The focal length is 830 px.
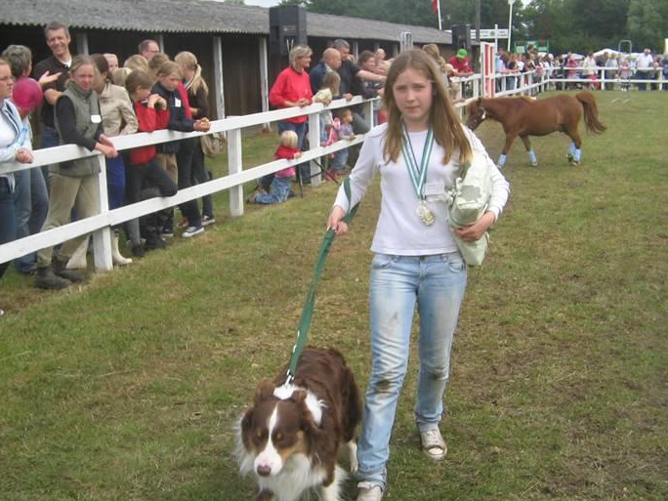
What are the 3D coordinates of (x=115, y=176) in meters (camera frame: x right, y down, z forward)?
(-2.13, -0.72, 8.11)

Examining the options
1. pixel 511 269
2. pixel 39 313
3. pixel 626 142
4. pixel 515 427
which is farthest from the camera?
pixel 626 142

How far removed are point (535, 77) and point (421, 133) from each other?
34.6m

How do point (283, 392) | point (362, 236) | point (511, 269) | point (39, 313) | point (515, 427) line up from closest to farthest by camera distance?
point (283, 392)
point (515, 427)
point (39, 313)
point (511, 269)
point (362, 236)

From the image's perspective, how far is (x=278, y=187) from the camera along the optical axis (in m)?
11.5

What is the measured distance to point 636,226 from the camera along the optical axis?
9485 mm

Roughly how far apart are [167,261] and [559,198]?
5.77 metres

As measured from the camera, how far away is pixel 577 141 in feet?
48.0

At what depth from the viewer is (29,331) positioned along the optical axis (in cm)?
606

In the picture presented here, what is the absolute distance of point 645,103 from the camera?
29.2m

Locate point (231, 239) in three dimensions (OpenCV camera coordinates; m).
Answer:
(-1.11, -0.12, 9.02)

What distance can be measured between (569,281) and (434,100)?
419 centimetres

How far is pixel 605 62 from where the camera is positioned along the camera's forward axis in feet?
144

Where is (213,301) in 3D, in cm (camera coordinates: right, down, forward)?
(-99, 42, 683)

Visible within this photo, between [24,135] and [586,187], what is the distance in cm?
831

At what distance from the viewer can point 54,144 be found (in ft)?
26.3

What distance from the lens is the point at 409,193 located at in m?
3.67

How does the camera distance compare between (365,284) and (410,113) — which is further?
(365,284)

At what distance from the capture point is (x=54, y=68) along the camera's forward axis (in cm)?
803

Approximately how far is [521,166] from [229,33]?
10173 millimetres

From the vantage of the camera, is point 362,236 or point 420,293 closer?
point 420,293

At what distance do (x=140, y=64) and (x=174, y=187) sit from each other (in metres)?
1.45

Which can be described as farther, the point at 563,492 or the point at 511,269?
the point at 511,269
